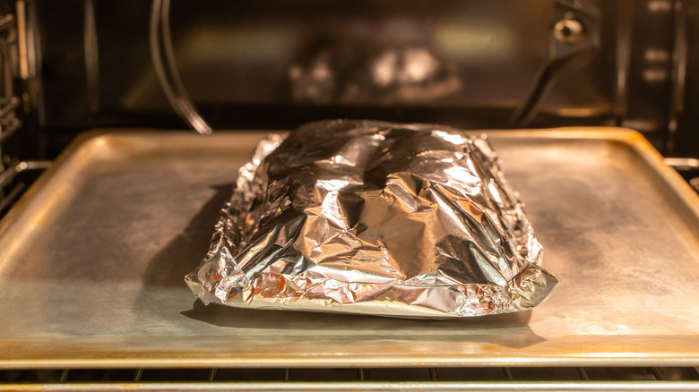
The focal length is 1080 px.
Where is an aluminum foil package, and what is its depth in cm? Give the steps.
Pixel: (374, 225)
Endpoints: (218, 223), (532, 231)
Apparent size = sqrt((532 - 218)**2 + (231 - 223)**2) = 314 px
Actual size ~ 20.5 cm
Distance = focal length * actual size / apparent size = 1080 * 20.5 / 314 = 70.5 cm
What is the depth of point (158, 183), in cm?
89.6
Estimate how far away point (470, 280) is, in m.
0.671
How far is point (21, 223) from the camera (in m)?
0.807
